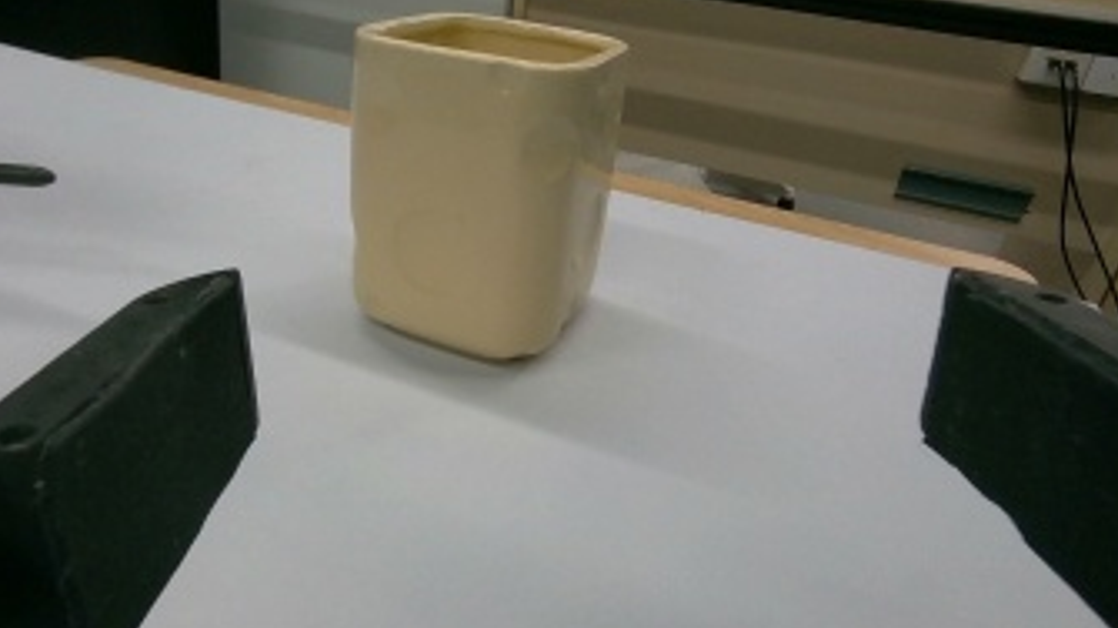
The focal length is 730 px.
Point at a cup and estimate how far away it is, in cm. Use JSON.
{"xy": [485, 185], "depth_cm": 22.7}
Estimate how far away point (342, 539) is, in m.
0.185
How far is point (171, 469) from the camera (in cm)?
7.2
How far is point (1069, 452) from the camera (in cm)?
7.3
